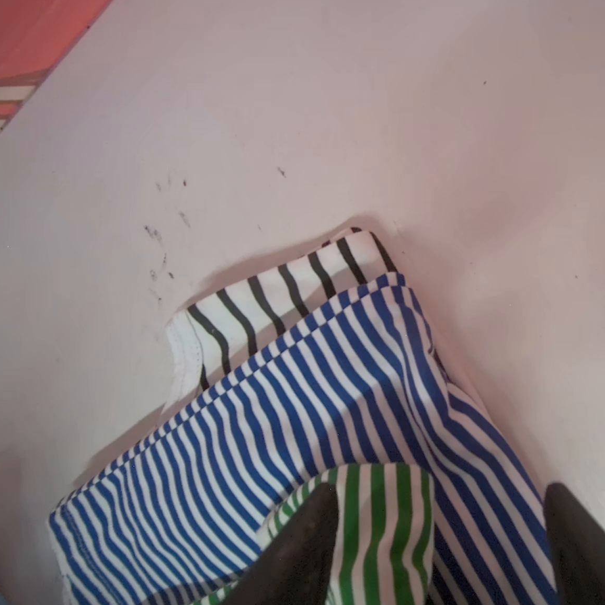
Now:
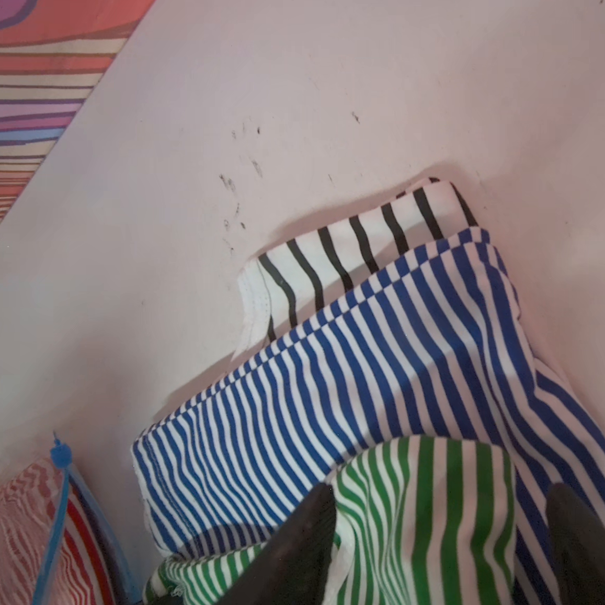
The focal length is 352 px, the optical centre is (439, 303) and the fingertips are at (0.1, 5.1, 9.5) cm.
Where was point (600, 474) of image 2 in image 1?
[507, 478]
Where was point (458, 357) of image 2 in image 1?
[383, 389]
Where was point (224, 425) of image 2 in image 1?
[156, 481]
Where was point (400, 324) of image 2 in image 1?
[329, 364]
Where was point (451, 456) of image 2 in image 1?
[375, 479]
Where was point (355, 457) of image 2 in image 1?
[291, 494]
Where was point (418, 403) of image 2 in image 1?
[349, 435]
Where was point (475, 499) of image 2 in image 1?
[395, 514]
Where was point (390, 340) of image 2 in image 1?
[320, 379]
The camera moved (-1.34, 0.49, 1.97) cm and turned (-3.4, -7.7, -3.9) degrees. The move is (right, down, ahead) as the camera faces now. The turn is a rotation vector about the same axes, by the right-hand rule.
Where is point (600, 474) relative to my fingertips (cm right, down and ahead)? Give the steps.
Same point in image 1: (507, 478)
Lens distortion: small
Without the rotation = (507, 478) rotated by (3.4, 7.7, 3.9) degrees = (543, 464)
Parallax in x = 543 − 600 = -57 px
Pixels from centre = 543 − 439 = 104 px
Depth = (focal length × move right − pixels from centre × move ahead) / parallax = (352 × (-1.34) − 104 × 1.97) / (-57) = (-471.68 − 204.88) / (-57) = -676.56 / (-57) = 11.9 cm
Right of the camera ≈ 5.5 cm
Down from the camera ≈ 5.4 cm
From the fingertips = (right, down, depth) − fingertips = (5.5, 5.4, 11.9) − (0.1, 5.1, 9.5) = (5.4, 0.3, 2.4) cm
Between the fingers? no
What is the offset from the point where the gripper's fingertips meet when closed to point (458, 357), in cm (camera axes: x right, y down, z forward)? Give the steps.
Same point in image 1: (383, 389)
Lens distortion: small
Without the rotation = (383, 389) rotated by (3.4, 7.7, 3.9) degrees = (426, 364)
Parallax in x = 426 − 458 = -32 px
Pixels from centre = 426 − 439 = -13 px
Depth = (focal length × move right − pixels from centre × move ahead) / parallax = (352 × (-1.34) − (-13) × 1.97) / (-32) = (-471.68 − (-25.61)) / (-32) = -446.07 / (-32) = 13.9 cm
Right of the camera = (x − centre x) × depth / focal length = (458 − 439) × 13.9 / 352 = 0.8 cm
Down from the camera = (y − centre y) × depth / focal length = (357 − 303) × 13.9 / 352 = 2.1 cm
From the fingertips = (right, down, depth) − fingertips = (0.8, 2.1, 13.9) − (0.1, 5.1, 9.5) = (0.7, -3.0, 4.4) cm
Between the fingers? no
